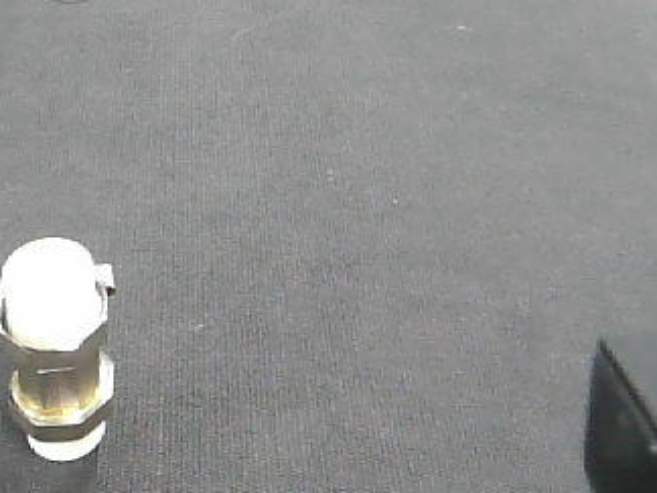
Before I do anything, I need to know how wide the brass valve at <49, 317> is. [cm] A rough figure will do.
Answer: roughly 3 centimetres
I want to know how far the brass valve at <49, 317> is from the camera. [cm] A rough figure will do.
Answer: Depth: 36 centimetres.
